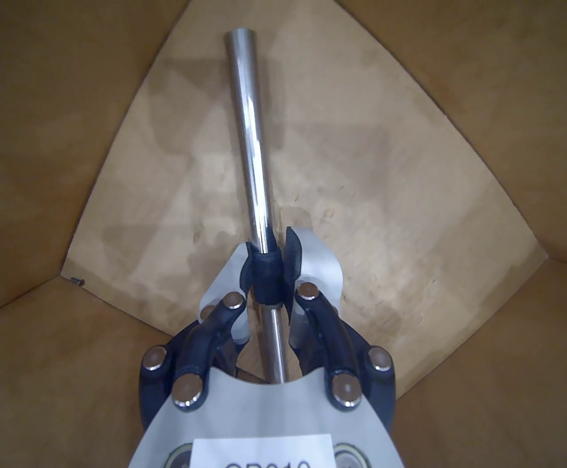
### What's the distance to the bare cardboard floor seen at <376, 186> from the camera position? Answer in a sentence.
From where the picture was taken, the bare cardboard floor seen at <376, 186> is about 136 millimeters away.

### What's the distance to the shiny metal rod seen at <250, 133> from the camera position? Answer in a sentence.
From where the picture was taken, the shiny metal rod seen at <250, 133> is about 117 millimeters away.

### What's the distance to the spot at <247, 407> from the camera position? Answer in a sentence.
From where the picture was taken, the spot at <247, 407> is about 58 millimeters away.

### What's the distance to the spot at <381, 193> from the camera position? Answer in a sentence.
From where the picture was taken, the spot at <381, 193> is about 137 millimeters away.

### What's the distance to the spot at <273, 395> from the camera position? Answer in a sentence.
From where the picture was taken, the spot at <273, 395> is about 60 millimeters away.

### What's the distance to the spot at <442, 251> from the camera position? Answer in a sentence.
From where the picture was taken, the spot at <442, 251> is about 149 millimeters away.

